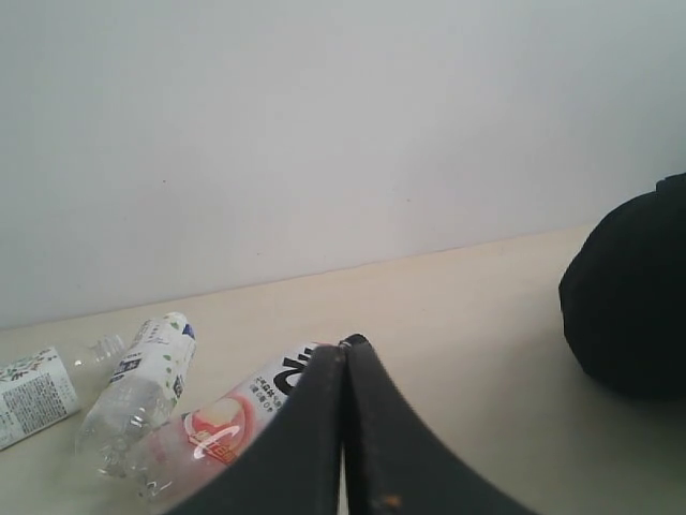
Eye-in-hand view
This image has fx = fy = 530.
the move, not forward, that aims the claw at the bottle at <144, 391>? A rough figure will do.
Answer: Left 15 centimetres, then down 19 centimetres
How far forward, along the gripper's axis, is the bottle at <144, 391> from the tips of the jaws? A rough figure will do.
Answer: 25 centimetres
